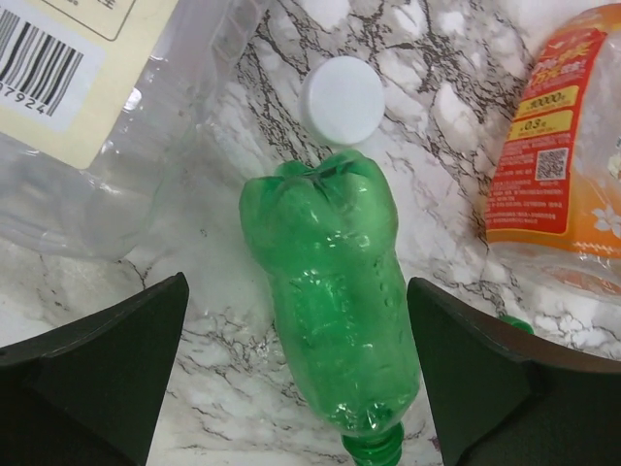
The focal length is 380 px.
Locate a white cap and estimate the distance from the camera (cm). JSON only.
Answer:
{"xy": [341, 100], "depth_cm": 17.1}

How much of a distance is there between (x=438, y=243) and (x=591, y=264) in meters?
0.073

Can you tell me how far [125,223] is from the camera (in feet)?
0.317

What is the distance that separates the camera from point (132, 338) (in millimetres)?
106

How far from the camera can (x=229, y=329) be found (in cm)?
19.0

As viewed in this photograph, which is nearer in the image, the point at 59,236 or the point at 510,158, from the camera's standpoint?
the point at 59,236

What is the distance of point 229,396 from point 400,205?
13.5 centimetres

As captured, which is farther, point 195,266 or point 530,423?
point 195,266

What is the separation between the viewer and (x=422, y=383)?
23.5 centimetres

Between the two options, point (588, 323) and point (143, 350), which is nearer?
point (143, 350)

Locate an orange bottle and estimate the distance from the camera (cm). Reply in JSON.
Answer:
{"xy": [558, 165], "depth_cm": 17.0}

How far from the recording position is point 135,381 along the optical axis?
0.354 feet

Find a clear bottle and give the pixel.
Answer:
(87, 116)

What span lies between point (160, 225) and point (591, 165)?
0.646ft

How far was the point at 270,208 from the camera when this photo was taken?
13.5cm

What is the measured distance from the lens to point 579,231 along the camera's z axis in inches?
6.46

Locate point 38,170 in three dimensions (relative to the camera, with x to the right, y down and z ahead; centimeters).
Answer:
(-6.0, -1.5, 8.1)

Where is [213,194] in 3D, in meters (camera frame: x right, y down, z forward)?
(-0.046, -0.020, 0.174)

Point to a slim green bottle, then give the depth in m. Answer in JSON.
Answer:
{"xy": [331, 311], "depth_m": 0.142}

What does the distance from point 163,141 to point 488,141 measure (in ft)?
0.605

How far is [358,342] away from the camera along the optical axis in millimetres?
148
